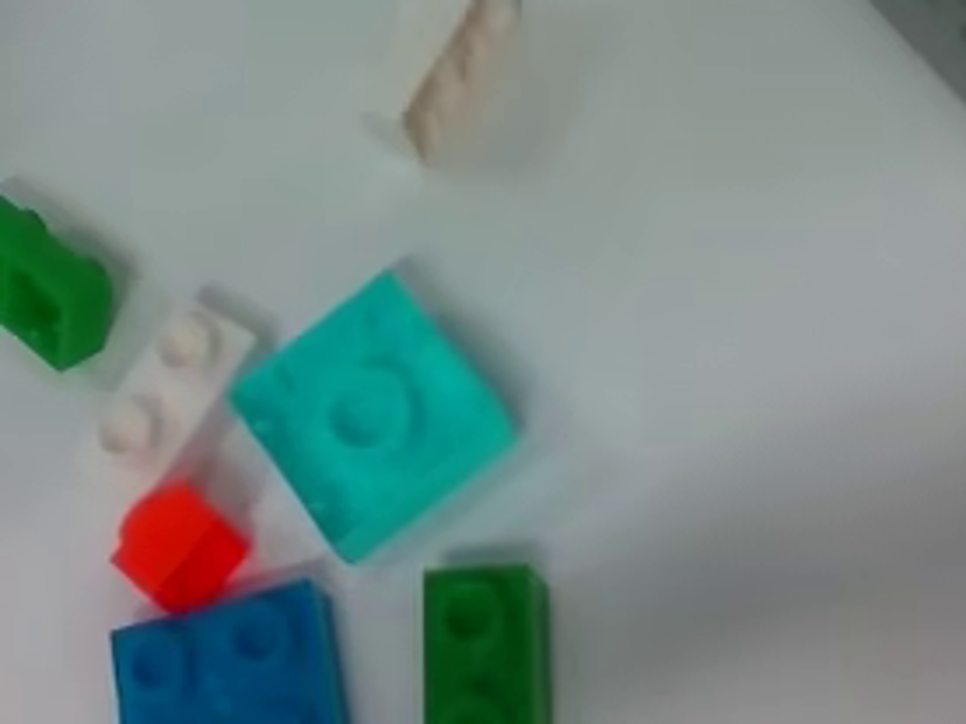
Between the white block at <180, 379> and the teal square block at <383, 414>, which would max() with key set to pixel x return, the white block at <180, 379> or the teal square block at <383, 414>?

the teal square block

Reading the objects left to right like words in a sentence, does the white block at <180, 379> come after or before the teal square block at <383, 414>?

before

